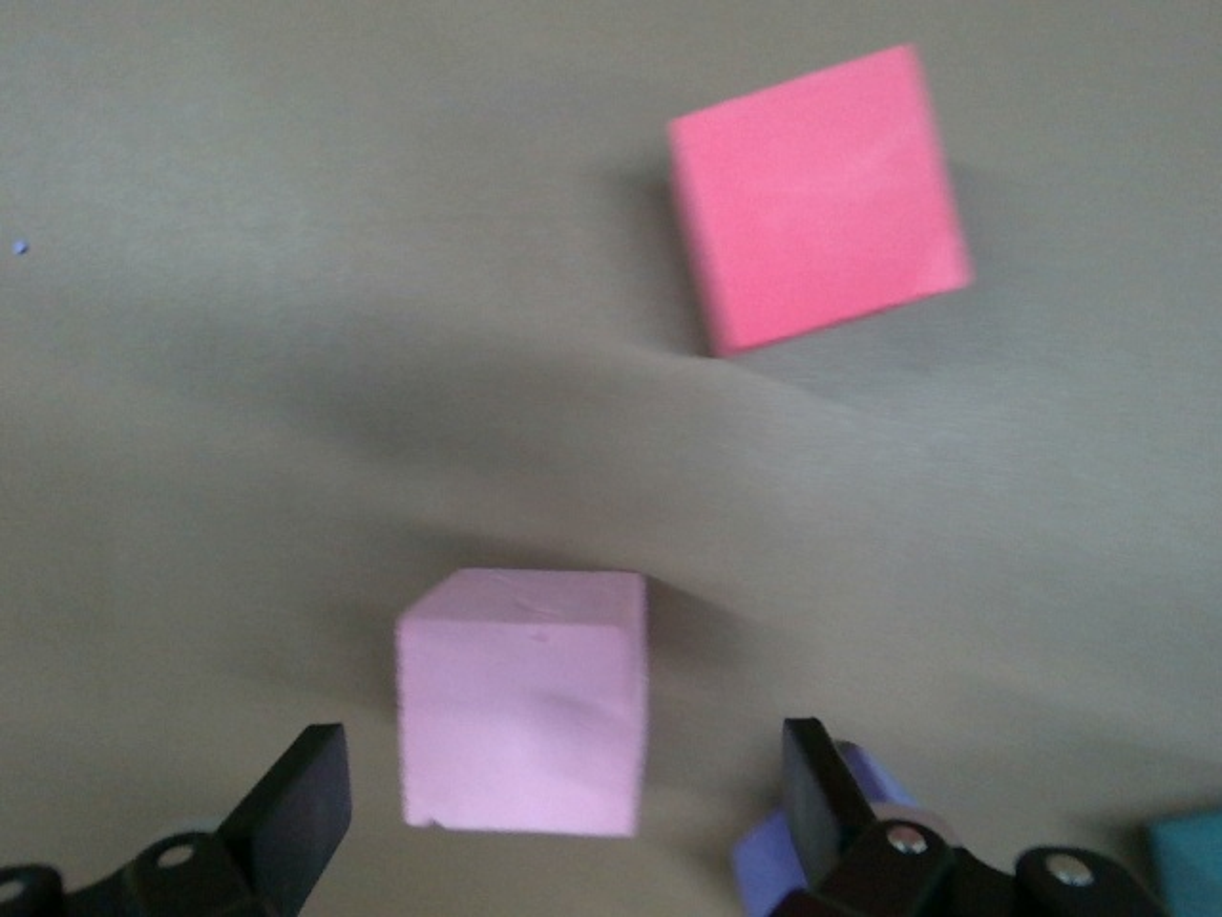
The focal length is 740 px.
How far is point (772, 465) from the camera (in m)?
0.246
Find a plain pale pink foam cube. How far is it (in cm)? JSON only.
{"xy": [524, 673], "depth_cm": 19.6}
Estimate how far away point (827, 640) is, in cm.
24.9
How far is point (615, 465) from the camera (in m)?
0.250
